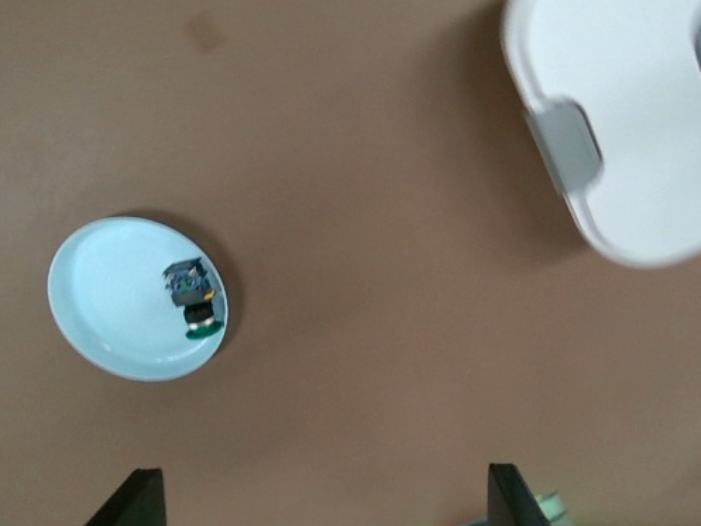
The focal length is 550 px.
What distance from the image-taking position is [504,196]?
1.749ft

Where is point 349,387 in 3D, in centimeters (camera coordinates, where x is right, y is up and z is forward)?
(-0.1, -14.1, 61.8)

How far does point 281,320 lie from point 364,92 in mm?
251

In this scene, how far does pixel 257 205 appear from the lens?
544mm

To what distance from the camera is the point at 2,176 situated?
0.540m

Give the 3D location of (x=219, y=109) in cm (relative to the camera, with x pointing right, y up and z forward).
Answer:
(-12.1, 14.2, 51.0)

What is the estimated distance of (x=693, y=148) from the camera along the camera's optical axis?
0.367m

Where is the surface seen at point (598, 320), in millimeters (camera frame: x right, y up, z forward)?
(267, -62, 579)

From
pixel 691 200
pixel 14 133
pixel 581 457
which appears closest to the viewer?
pixel 691 200

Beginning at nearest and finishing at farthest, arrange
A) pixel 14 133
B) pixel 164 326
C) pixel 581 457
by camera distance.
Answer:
pixel 14 133 → pixel 164 326 → pixel 581 457

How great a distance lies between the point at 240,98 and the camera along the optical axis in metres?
0.506

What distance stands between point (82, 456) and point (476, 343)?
19.33 inches

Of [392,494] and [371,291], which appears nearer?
[371,291]

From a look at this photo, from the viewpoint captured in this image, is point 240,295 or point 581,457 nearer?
point 240,295

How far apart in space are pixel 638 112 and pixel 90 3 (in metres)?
0.453

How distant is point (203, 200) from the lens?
1.782 ft

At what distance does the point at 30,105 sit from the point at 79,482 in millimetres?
455

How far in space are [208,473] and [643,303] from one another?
0.541 m

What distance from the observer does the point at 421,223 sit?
0.546 meters

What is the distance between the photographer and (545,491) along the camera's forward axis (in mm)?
666

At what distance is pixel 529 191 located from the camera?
1.739 ft

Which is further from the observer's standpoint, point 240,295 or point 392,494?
point 392,494

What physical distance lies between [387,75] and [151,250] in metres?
0.290
